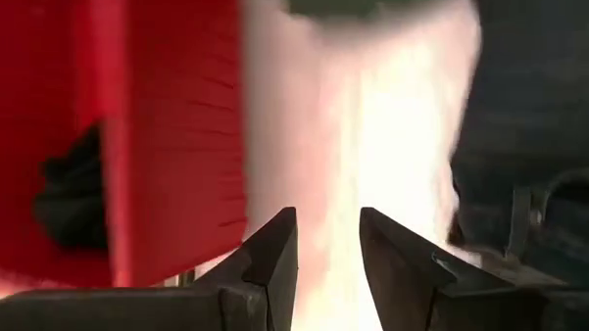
> Which is closer: the spot at column 522, row 295, the spot at column 520, row 117? Tell me briefly.
Should be the spot at column 522, row 295.
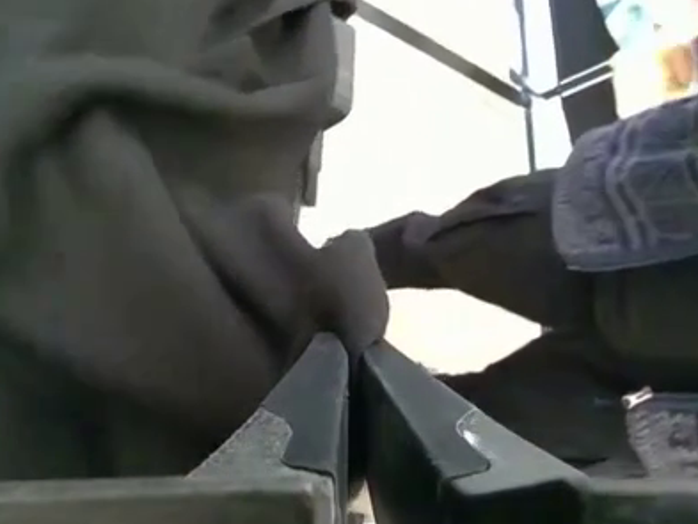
> Which is closer: the spot at column 462, row 15, the spot at column 395, row 123? Tell me briefly.
Should be the spot at column 395, row 123.
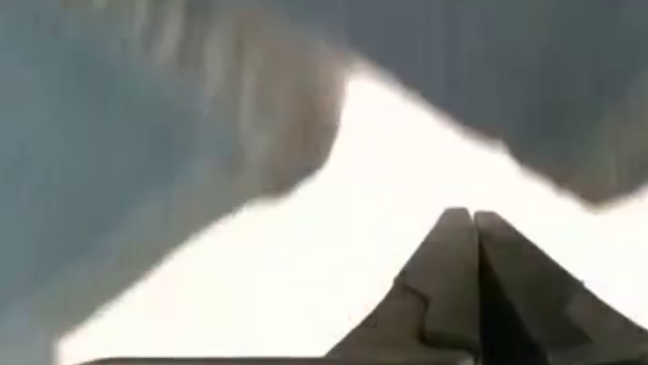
> Which is closer: the spot at column 467, row 57, the spot at column 353, row 296? Tell me briefly.
Should be the spot at column 467, row 57.
